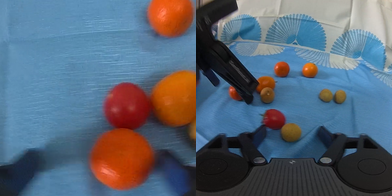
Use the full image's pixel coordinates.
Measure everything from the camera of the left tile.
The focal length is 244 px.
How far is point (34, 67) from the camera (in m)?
0.177
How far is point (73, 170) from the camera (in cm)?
15.1
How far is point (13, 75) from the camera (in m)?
0.175
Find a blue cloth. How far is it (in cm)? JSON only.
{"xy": [9, 59], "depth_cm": 17.9}
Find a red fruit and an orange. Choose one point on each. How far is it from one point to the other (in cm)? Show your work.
Red fruit: at (127, 106), depth ≈ 14.8 cm
Orange: at (122, 159), depth ≈ 12.9 cm
Gap across the image ≈ 2.9 cm
Depth gap = 14.8 − 12.9 = 1.9 cm
Total distance = √(gap across the image² + depth gap²) = √(2.9² + 1.9²) = 3.5 cm
